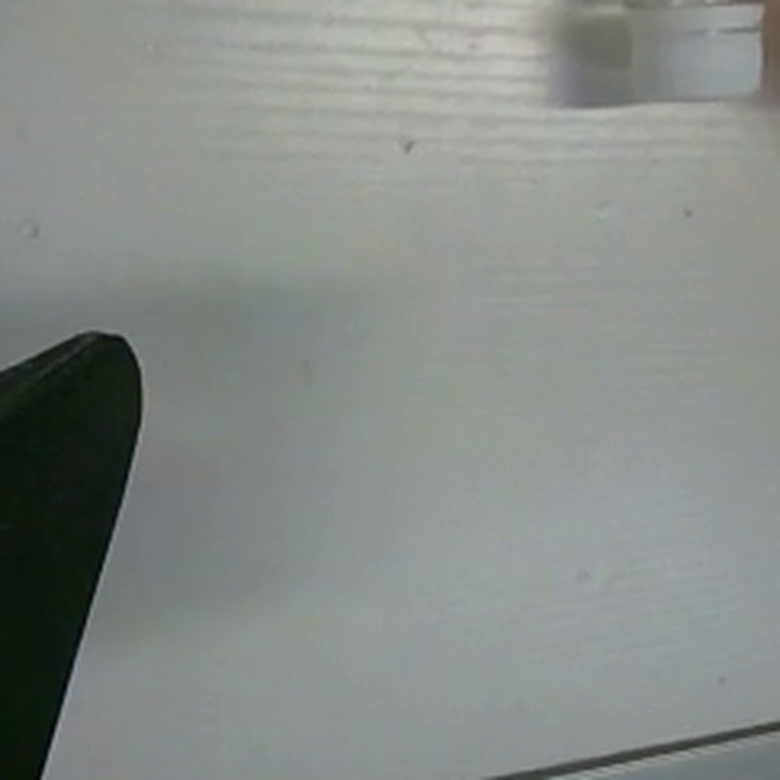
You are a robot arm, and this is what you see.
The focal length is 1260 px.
To hide the white cap at (694, 52), which half of the photo should you cover, the left or right? Answer: Right
Which side, left or right, should the arm veer to avoid clipping the white cap at (694, 52)? Answer: Left
